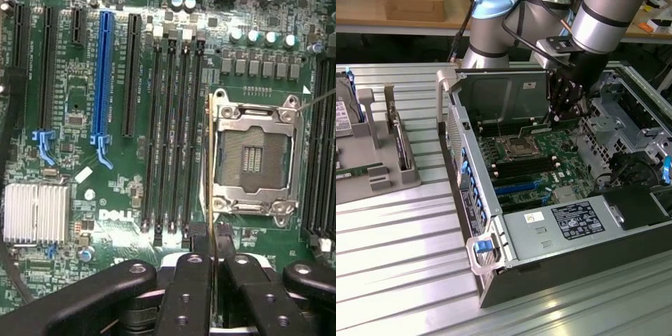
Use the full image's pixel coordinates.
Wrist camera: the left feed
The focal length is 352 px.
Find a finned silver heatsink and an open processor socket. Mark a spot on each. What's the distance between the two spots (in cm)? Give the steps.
Finned silver heatsink: at (36, 212), depth ≈ 25.7 cm
Open processor socket: at (257, 153), depth ≈ 26.8 cm
Difference in the image plane ≈ 16.9 cm
Depth difference = 26.8 - 25.7 = 1.1 cm
Straight-line distance = √(difference in the image plane² + depth difference²) = √(16.9² + 1.1²) = 16.9 cm
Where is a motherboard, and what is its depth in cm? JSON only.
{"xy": [75, 167], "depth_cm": 26.4}
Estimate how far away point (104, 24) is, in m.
0.251
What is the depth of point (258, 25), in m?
0.267
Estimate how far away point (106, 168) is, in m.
0.265
